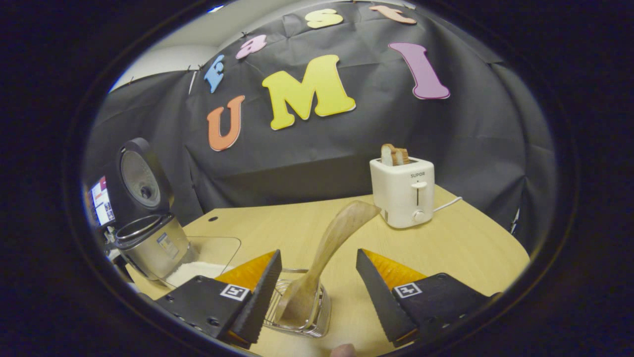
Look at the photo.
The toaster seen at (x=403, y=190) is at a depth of 13 in.
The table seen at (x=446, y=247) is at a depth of 9 in.
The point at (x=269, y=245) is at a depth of 16 in.
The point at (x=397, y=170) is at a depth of 13 in.
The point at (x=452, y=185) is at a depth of 18 in.
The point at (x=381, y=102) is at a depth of 17 in.
